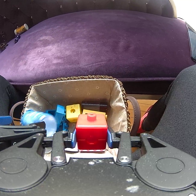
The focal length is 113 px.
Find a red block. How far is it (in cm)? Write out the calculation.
Pixel: (91, 132)
Endpoints: (76, 131), (107, 131)
Span in pixels = 107 - 76 = 31 px
True span ≈ 3.1 cm
Depth = focal length * true span / span in pixels = 113 * 3.1 / 31 = 11.3 cm
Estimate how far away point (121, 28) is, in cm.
33.2
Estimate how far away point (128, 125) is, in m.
0.199
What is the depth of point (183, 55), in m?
0.251
